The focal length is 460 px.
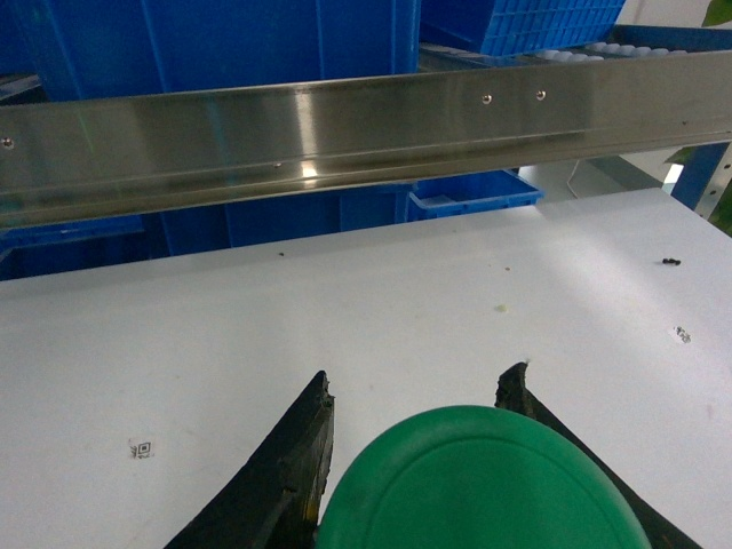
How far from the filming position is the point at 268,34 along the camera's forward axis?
38.4 centimetres

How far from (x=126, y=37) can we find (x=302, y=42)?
139 mm

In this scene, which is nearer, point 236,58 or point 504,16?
point 236,58

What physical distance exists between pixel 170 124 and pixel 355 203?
45.8cm

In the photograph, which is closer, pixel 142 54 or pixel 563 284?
pixel 142 54

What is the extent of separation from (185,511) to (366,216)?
0.604 metres

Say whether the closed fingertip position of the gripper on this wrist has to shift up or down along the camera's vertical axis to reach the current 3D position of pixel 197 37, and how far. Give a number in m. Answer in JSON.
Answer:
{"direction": "up", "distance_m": 0.224}

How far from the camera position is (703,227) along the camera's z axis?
21.43 inches

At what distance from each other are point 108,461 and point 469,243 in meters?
0.395

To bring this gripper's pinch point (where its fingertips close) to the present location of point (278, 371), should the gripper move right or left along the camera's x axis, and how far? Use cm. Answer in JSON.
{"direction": "left", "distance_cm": 8.7}

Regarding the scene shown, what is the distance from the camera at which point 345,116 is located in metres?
0.394

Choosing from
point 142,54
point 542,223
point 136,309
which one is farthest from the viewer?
point 542,223

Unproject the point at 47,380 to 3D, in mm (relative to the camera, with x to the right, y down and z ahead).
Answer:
(-266, 80, 373)

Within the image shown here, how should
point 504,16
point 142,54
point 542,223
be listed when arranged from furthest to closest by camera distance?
1. point 504,16
2. point 542,223
3. point 142,54

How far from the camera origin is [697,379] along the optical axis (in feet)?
1.234

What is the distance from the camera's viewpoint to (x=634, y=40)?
0.801m

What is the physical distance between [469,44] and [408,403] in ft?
1.852

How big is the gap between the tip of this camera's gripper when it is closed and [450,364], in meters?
0.295

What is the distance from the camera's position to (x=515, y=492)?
63mm

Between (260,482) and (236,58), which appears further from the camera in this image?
(236,58)

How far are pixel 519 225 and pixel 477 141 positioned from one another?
5.43 inches

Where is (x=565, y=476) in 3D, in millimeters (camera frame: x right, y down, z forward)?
(27, 27, 63)

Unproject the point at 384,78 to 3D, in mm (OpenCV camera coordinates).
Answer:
(11, -173, 385)

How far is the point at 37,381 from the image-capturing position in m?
0.372

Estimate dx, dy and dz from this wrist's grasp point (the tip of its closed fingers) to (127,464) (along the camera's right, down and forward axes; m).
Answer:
(-0.179, 0.104, 0.215)

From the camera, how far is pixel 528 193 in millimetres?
1098

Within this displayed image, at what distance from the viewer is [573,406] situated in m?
0.357
